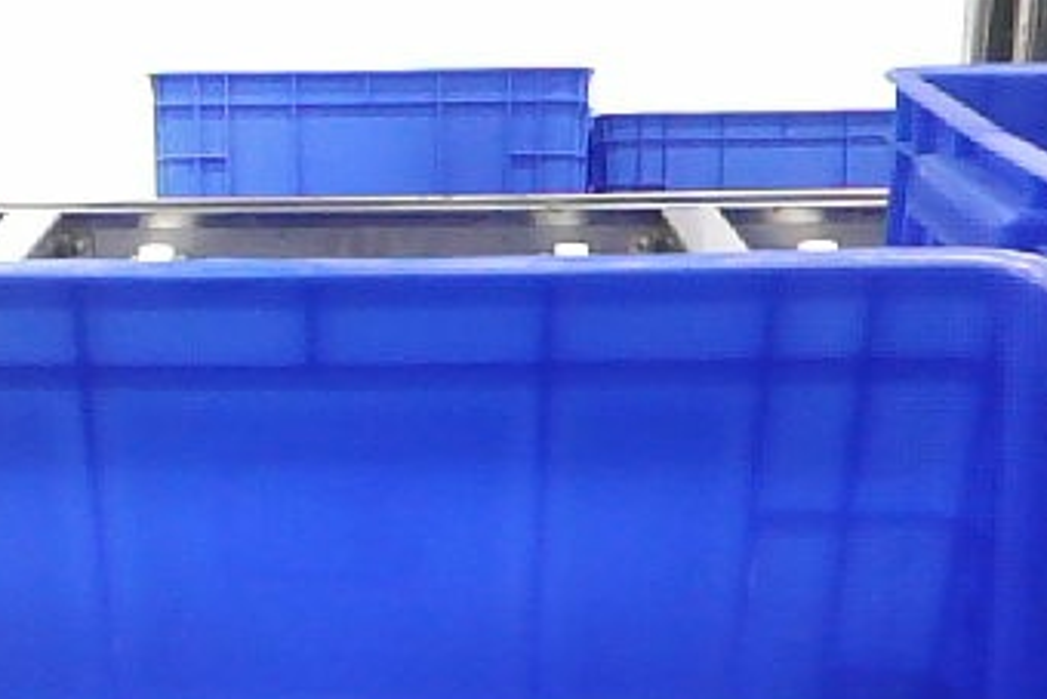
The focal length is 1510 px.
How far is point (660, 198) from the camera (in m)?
1.148
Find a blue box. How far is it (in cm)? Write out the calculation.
Pixel: (441, 133)
Edges: (158, 136), (586, 130)
Span in the image = √((586 − 158)² + (136 − 130)²) = 428 px
Physical span ≈ 42.0 cm
Depth = focal length × physical span ÷ span in the image = 1510 × 42.0 ÷ 428 = 148.2 cm
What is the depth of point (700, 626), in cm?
48.6
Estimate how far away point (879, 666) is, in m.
0.489
